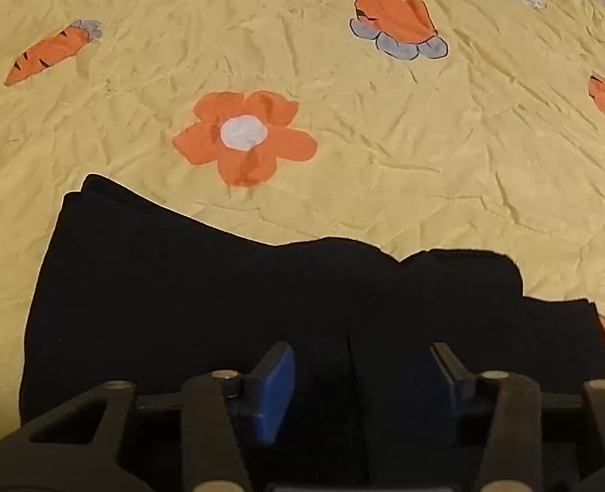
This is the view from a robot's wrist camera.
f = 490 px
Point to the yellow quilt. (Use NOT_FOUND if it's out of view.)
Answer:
(443, 132)
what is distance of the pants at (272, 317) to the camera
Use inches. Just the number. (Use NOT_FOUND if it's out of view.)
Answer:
9.1
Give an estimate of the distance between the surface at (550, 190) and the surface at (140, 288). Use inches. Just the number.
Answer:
12.2
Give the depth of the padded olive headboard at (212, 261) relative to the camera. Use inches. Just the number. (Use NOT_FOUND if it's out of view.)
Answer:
NOT_FOUND
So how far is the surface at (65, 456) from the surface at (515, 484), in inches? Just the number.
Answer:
2.7
